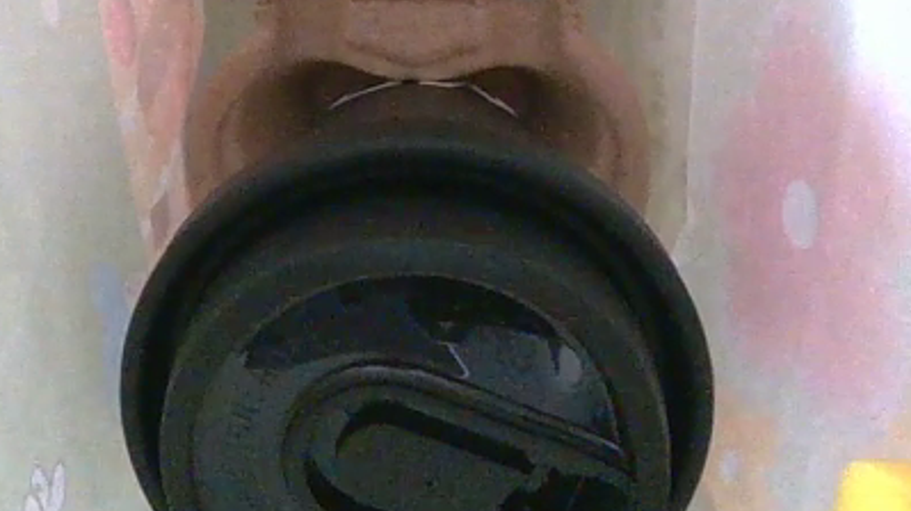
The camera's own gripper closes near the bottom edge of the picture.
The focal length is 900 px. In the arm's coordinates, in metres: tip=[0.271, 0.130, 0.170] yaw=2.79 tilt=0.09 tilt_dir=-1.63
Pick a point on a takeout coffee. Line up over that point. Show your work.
Takeout coffee: pixel (421, 420)
Going straight down, the gripper lands at: (397, 360)
Offset right in the image ≈ 0.003 m
Offset up in the image ≈ -0.008 m
Image right, in the arm's axes = (cos(yaw), sin(yaw)) = (cos(2.79), sin(2.79)) = (-0.939, 0.344)
Image up, in the arm's axes = (-sin(yaw), cos(yaw)) = (-0.344, -0.939)
Move = offset right · image right + offset up · image up = 0.003 · (-0.939, 0.344) + (-0.008) · (-0.344, -0.939) = (0.000, 0.009) m
New position = tip + move = (0.271, 0.130) + (0.000, 0.009) = (0.271, 0.139) m
Distance to move = √(0.000² + 0.009²) = 0.009 m
Already lined up (within 0.02 m)? 0.009 < 0.02, so yes
